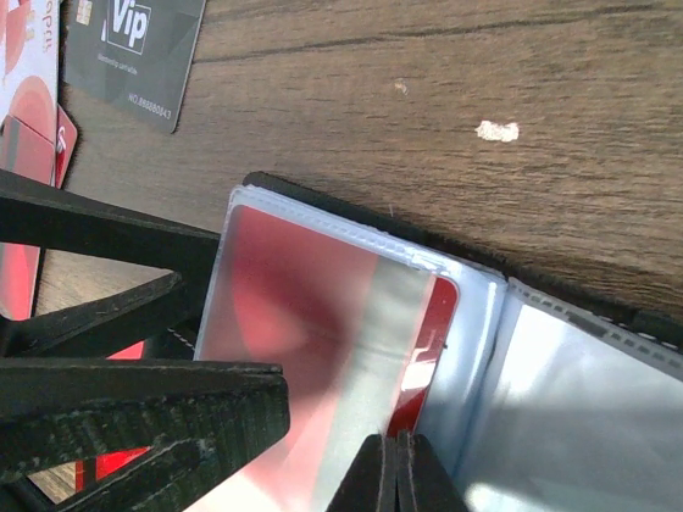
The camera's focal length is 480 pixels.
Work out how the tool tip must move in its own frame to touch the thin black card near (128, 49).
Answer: left: 9.2 cm, then up: 7.9 cm, then forward: 10.9 cm
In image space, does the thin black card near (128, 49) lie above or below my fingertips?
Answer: above
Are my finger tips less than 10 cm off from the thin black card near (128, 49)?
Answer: no
